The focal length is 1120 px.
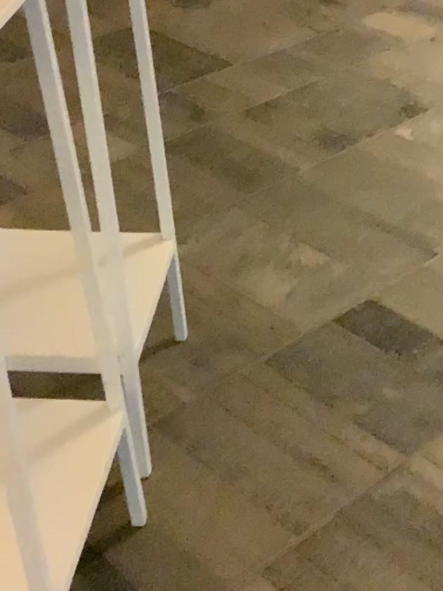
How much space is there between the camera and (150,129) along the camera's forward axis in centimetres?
236

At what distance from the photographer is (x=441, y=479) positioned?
7.35 ft

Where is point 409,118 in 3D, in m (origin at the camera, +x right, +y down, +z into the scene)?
(0.61, -0.57, 3.60)

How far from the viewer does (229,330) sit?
269 centimetres

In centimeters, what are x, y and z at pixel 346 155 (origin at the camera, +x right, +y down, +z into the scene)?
(38, -43, 340)

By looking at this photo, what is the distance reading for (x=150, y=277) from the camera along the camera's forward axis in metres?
2.37

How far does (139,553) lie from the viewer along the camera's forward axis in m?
2.13

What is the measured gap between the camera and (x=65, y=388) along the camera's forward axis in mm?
2109

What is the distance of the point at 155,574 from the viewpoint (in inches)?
81.7

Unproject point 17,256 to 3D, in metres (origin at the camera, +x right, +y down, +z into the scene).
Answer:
(-0.44, -0.08, 2.45)

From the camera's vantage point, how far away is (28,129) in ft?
11.8

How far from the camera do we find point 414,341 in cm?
261
